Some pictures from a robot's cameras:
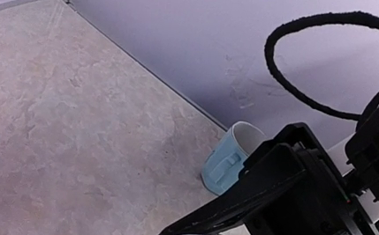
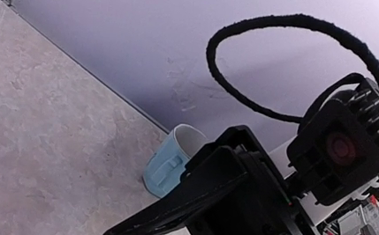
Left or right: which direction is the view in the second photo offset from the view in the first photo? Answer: right
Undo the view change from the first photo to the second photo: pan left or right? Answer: left
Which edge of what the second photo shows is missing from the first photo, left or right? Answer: right
